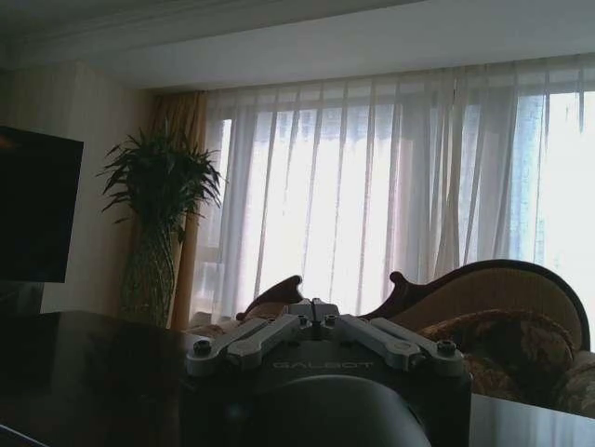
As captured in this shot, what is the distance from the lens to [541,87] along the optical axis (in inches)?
88.79

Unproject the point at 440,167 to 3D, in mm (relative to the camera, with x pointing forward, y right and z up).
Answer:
(2394, 968, 388)

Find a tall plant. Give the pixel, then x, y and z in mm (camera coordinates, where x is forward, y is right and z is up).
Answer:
(158, 185), at (2220, -824, 245)

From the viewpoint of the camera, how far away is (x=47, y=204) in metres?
2.266

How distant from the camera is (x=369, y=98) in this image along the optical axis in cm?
261.7

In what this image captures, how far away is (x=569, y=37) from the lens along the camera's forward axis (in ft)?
6.177

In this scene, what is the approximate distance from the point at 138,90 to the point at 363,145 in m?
1.942

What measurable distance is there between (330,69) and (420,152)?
2.706 ft

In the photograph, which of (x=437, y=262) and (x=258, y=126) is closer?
(x=437, y=262)

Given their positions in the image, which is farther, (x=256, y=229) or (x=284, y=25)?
(x=256, y=229)

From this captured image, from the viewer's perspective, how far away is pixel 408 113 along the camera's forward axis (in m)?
2.508

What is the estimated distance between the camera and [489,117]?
7.687 feet

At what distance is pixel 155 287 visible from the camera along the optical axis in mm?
2296

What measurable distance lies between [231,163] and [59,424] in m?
2.731

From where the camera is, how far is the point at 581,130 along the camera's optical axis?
215.2 centimetres

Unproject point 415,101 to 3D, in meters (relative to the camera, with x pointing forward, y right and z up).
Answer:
(2.500, 0.839, 0.861)

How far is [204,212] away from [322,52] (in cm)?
155.9
